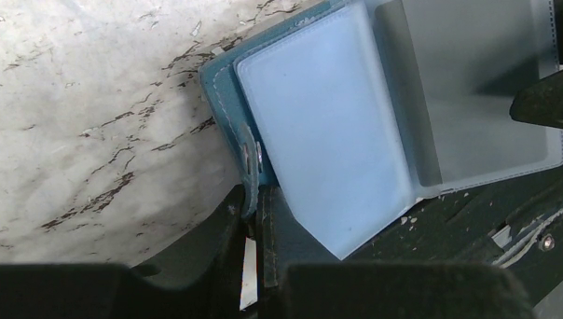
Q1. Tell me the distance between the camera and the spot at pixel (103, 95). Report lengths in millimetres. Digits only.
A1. 122

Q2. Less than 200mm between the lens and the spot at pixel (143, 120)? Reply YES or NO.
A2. YES

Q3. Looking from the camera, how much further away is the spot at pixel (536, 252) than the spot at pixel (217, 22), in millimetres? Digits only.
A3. 134

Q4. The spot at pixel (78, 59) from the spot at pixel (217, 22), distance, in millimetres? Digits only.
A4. 45

